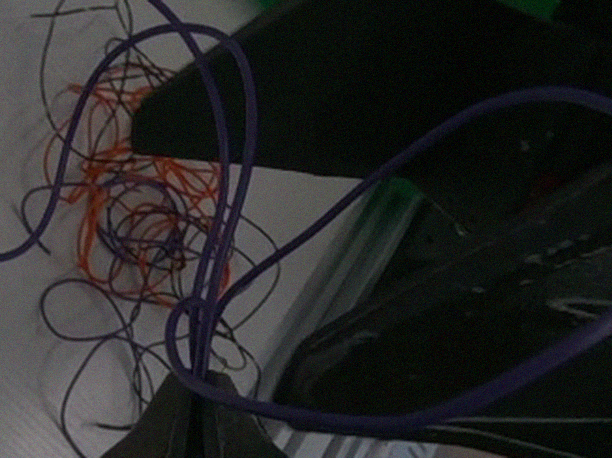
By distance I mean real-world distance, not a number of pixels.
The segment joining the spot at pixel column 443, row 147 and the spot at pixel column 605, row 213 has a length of 9.6 cm.
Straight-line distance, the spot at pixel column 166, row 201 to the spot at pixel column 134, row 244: 3.5 cm.
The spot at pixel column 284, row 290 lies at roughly 47.6 cm from the camera.
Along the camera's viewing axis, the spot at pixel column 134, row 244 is 40.4 cm out.
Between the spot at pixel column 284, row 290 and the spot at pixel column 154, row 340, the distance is 10.2 cm.
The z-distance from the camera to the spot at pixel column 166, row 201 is 42.4 cm.
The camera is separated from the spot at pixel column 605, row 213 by 10.6 cm.
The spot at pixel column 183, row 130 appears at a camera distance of 16.7 cm.
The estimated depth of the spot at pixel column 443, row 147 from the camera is 19.9 cm.
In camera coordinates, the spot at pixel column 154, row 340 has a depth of 40.9 cm.
